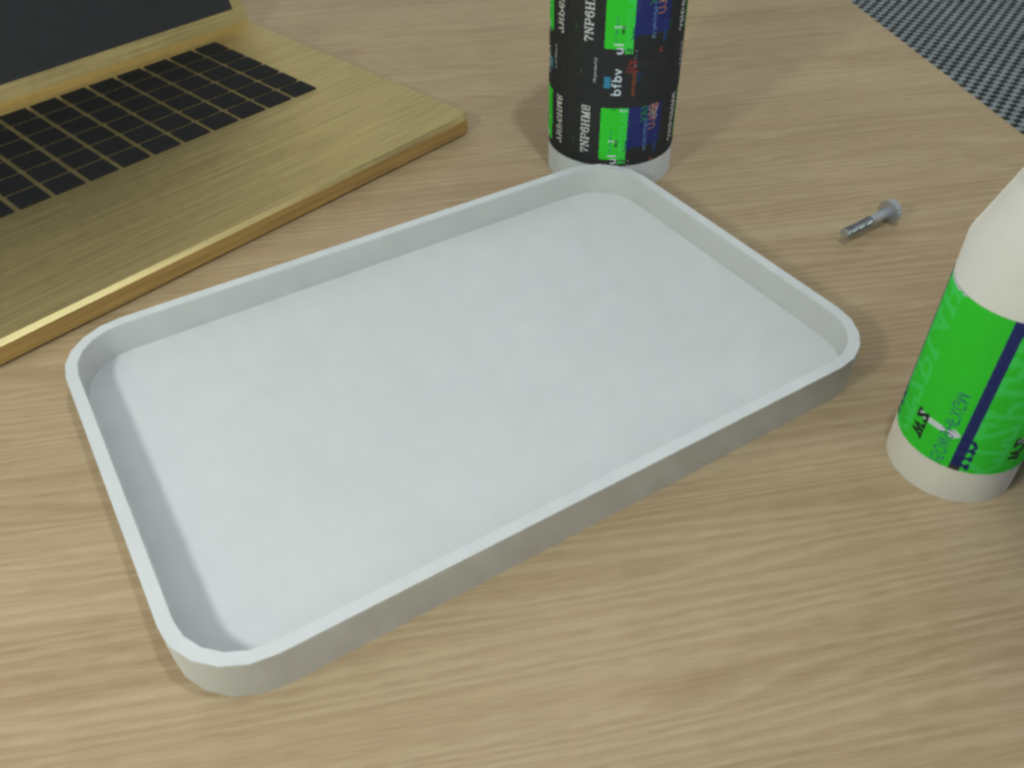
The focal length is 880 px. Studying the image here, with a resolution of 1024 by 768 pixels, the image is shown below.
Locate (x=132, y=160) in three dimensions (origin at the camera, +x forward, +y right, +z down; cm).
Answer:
(48.0, -20.6, -12.2)

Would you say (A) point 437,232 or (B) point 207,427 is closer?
(B) point 207,427

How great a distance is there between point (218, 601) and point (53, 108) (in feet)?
1.261

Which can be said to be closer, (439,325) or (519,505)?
(519,505)

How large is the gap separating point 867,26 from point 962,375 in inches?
17.70

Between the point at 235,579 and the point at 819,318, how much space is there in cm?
25.3

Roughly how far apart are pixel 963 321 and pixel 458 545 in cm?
17.7

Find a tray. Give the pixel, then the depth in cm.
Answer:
[432, 410], 34.7 cm

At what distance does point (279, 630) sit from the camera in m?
0.275

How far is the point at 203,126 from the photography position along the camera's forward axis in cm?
51.0

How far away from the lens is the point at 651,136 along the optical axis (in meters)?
0.456

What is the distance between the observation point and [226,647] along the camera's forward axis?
0.271 m

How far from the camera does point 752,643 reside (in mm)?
273

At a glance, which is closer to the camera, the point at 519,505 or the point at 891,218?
the point at 519,505

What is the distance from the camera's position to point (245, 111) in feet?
1.711

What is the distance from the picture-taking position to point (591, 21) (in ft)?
1.361

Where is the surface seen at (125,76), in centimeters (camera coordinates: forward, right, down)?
(56.1, -24.6, -19.6)

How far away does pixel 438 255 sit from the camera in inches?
16.75
